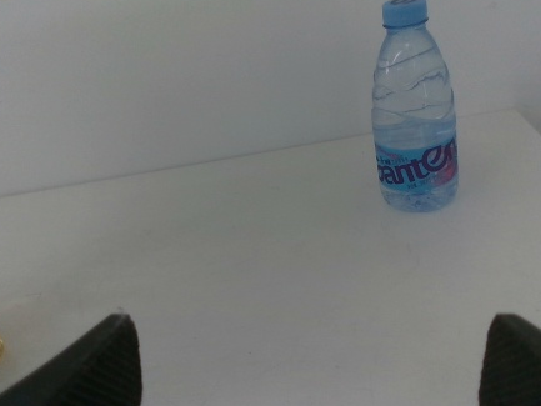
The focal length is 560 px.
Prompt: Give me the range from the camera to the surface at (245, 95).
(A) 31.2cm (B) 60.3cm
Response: B

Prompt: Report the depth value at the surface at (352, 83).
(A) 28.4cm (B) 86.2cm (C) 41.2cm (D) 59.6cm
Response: D

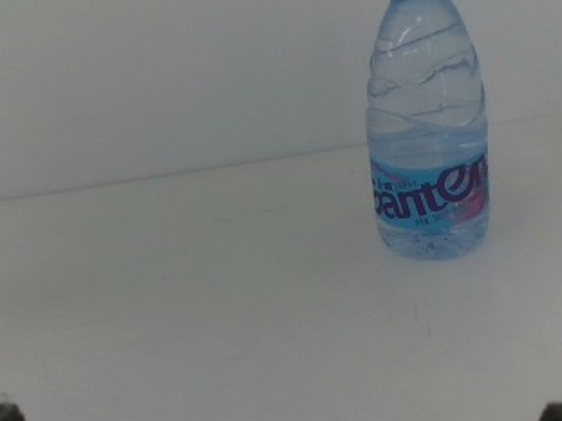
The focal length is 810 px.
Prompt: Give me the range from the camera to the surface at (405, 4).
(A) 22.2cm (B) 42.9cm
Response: B

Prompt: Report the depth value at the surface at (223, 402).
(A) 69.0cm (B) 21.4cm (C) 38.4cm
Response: C

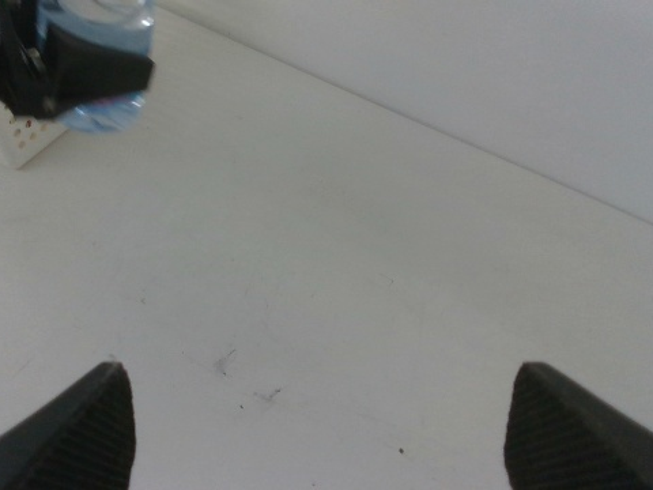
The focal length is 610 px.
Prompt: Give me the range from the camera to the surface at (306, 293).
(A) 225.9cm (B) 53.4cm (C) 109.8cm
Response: B

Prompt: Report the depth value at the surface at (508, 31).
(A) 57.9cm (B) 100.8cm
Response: A

